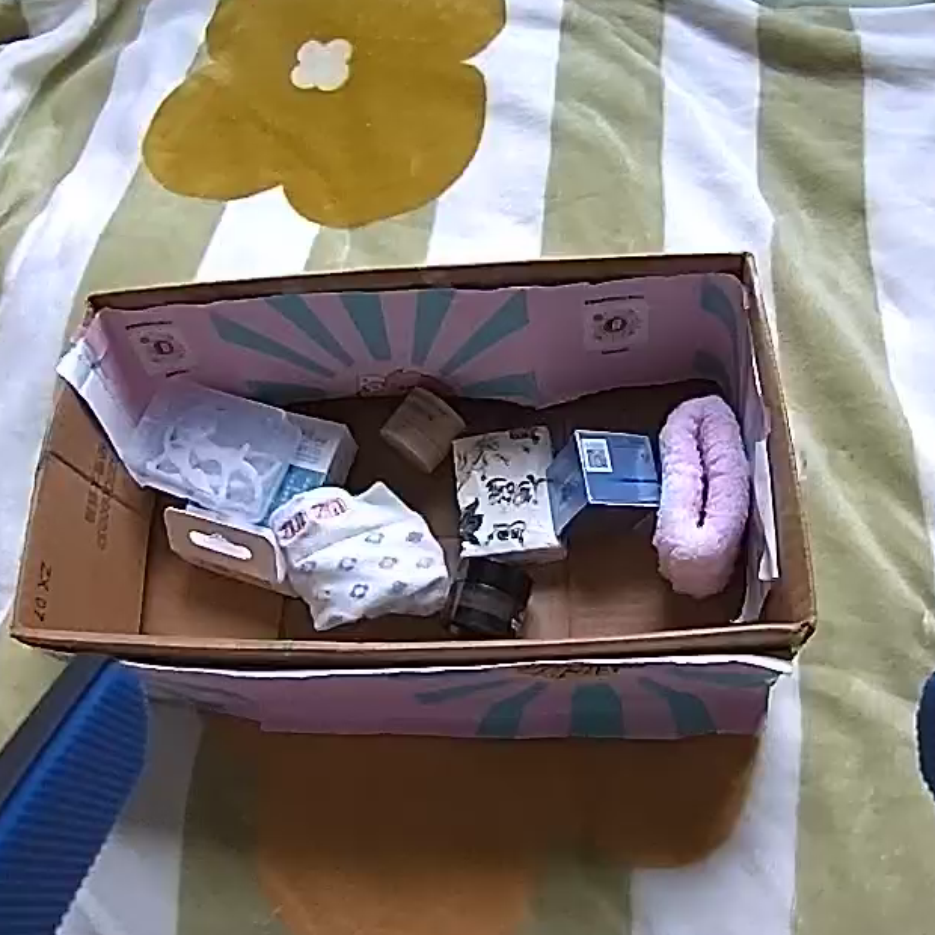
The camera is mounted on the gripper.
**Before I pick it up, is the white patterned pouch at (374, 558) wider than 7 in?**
No

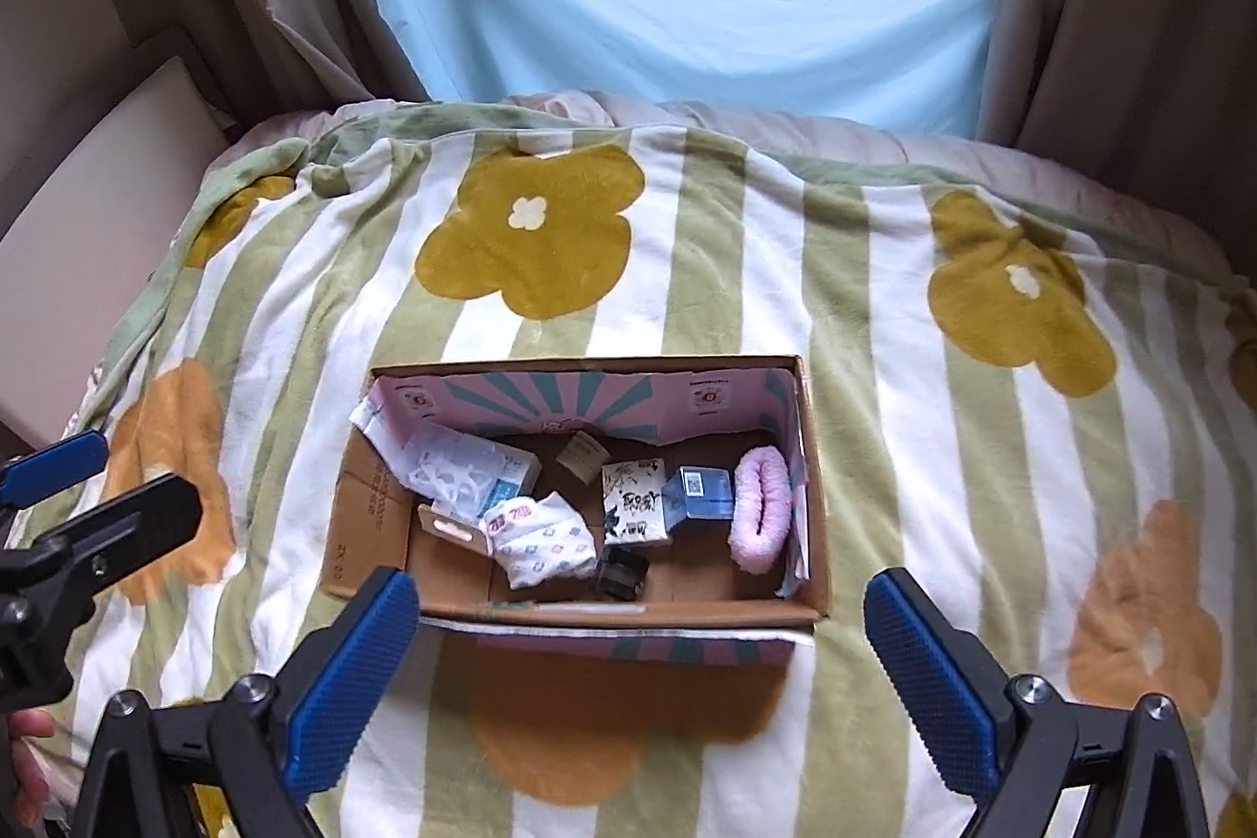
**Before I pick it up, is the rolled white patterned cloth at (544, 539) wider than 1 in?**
Yes

